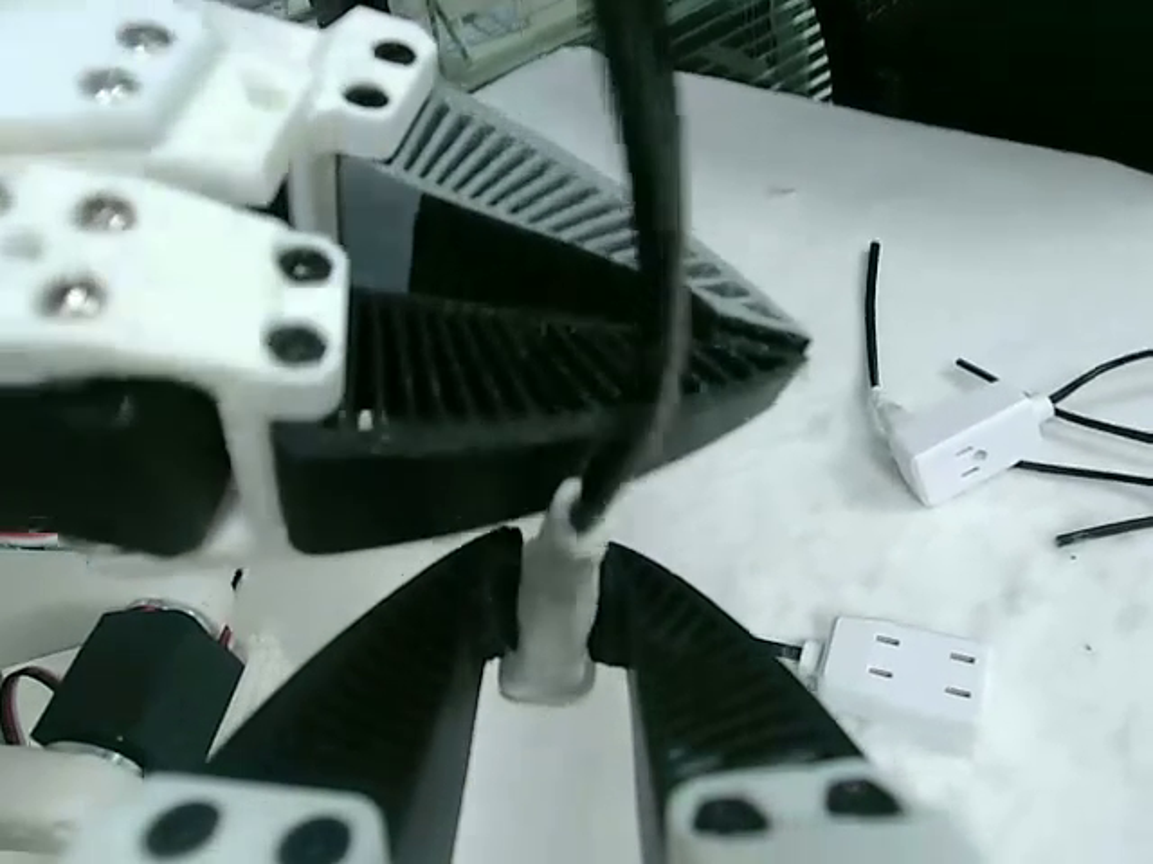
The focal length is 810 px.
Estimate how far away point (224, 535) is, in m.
0.08
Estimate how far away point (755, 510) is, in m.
0.33
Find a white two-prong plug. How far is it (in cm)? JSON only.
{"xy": [550, 603], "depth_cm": 11.8}
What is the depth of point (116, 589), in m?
0.35
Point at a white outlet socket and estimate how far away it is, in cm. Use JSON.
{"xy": [901, 675], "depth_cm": 26.4}
